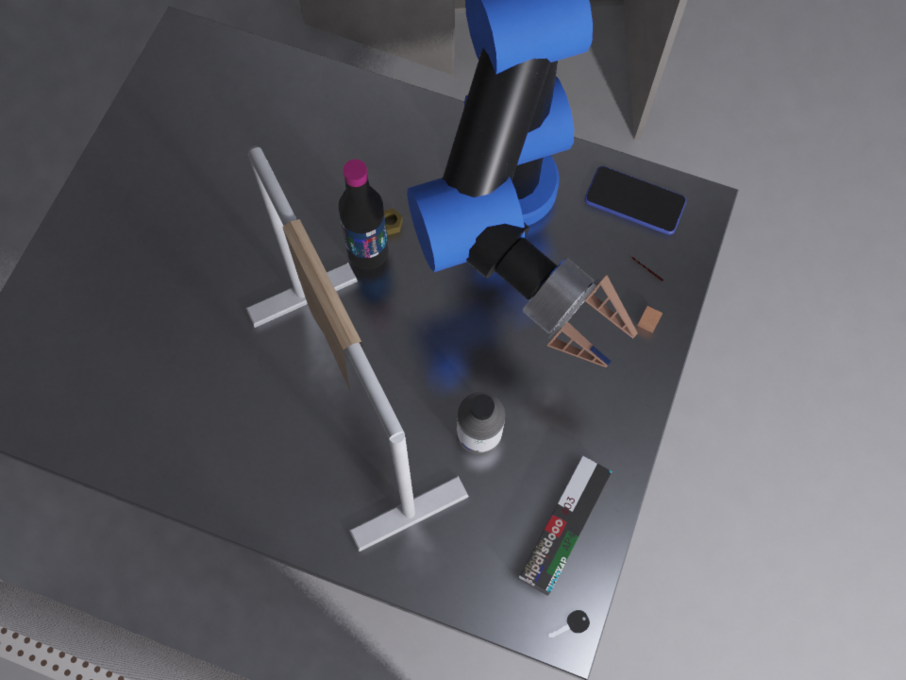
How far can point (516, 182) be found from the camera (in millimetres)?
1405

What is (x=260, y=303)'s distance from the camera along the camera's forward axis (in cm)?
141.4

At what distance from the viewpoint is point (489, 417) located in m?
1.252

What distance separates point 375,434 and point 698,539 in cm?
87.3

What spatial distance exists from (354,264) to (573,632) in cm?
59.4

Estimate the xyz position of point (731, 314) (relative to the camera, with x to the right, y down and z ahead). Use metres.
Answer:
(0.595, -0.053, 2.121)

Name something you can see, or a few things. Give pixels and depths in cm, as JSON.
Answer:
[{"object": "box", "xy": [564, 526], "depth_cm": 128.1}, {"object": "nut", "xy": [395, 216], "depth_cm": 146.6}]

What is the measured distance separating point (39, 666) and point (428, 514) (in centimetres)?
61.3

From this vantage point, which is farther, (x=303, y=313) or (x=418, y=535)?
(x=303, y=313)

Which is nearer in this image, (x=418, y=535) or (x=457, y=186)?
(x=457, y=186)

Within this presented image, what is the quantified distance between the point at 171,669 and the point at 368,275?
59.5 cm

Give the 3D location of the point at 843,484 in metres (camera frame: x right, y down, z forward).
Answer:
(0.781, 0.288, 1.991)

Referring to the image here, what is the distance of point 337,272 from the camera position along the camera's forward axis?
1.433 metres

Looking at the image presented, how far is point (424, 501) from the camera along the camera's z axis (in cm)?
131.4

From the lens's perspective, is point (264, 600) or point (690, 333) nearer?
point (690, 333)

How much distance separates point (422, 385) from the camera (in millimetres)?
1385

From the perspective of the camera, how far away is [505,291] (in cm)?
143.8

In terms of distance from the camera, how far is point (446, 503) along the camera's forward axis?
4.310 feet
